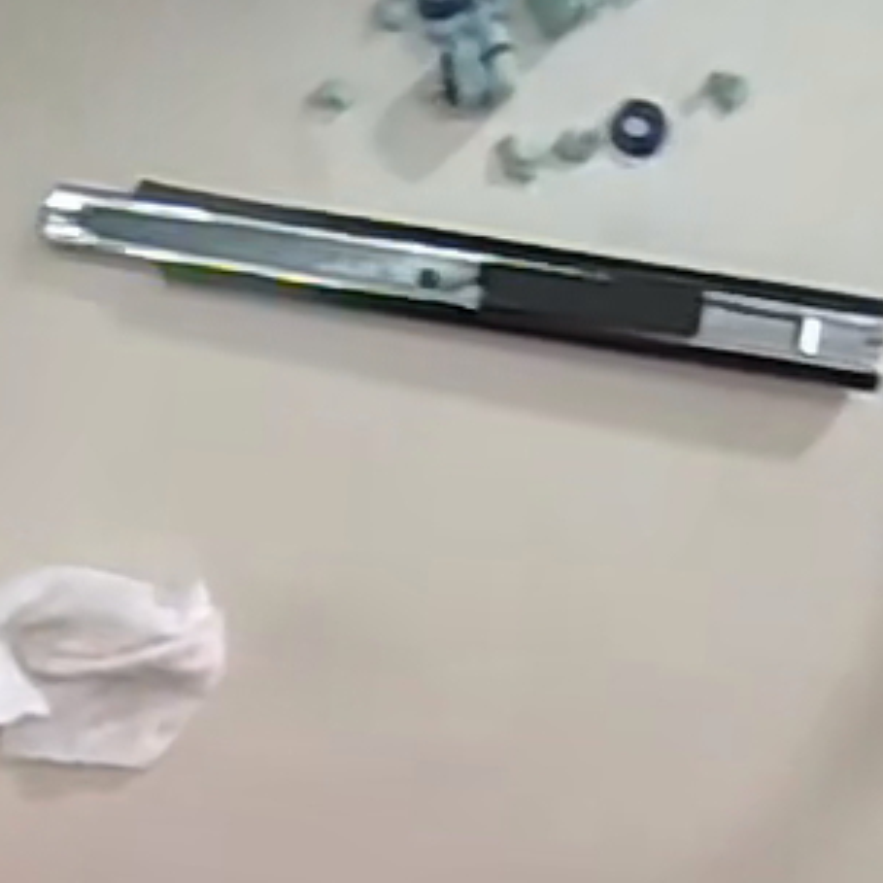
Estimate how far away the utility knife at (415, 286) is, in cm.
27.9
